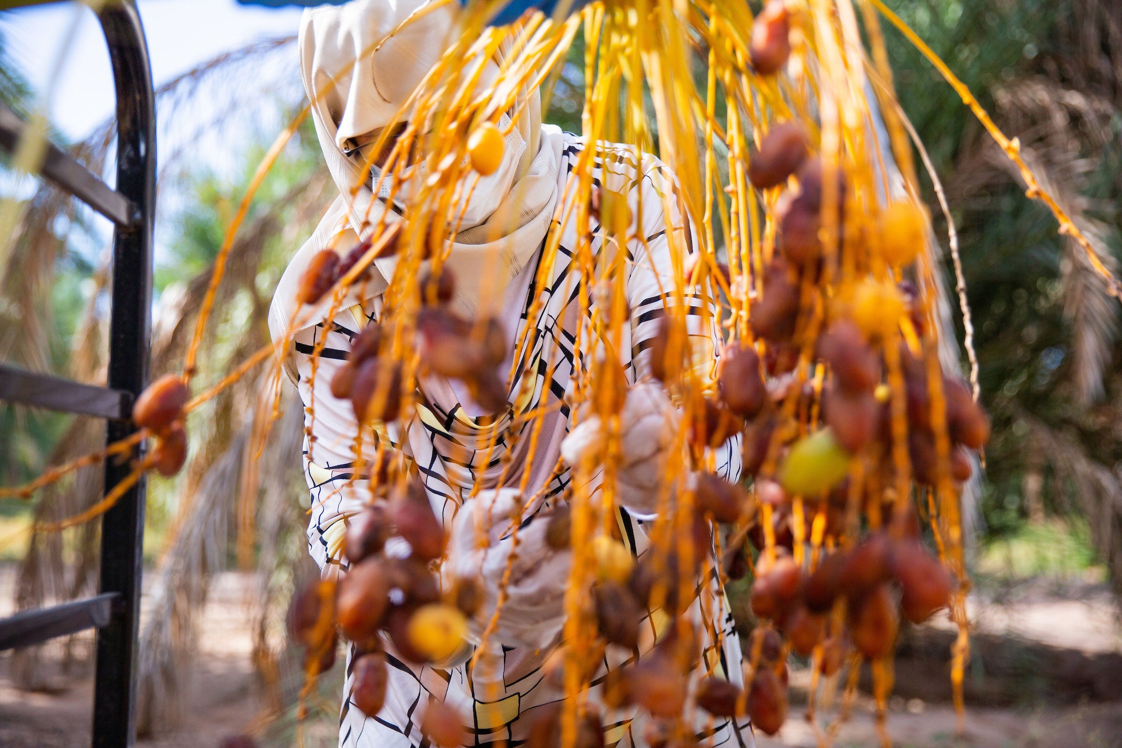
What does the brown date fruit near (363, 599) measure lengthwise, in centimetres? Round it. Approximately 4 cm.
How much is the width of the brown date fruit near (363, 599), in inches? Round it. Something like 1 in.
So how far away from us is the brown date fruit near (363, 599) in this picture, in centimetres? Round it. Depth: 57 cm.
